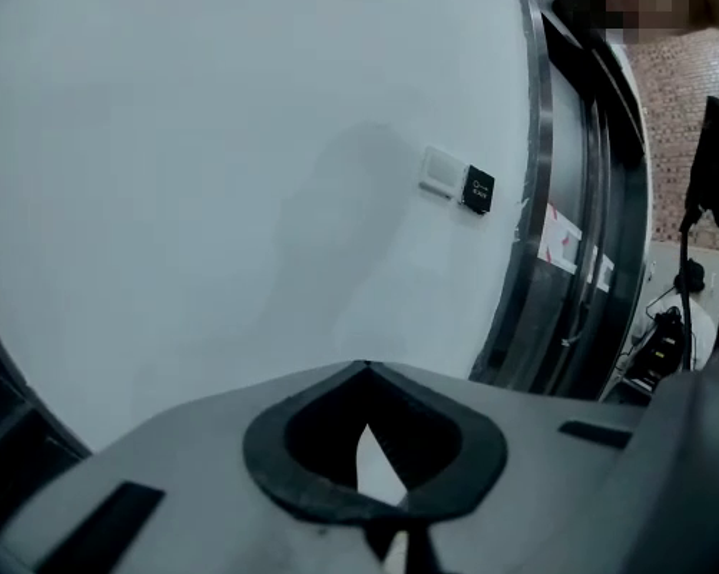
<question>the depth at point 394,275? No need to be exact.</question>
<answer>412 mm</answer>
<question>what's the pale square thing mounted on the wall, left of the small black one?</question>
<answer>It looks like a white wall switch plate.</answer>
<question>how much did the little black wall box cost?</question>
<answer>Can't tell, a photo doesn't show what it cost.</answer>
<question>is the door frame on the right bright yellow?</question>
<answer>No, the door frame is dark, close to black or grey.</answer>
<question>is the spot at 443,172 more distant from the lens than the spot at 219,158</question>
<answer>yes</answer>
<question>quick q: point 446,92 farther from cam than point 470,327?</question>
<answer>no</answer>
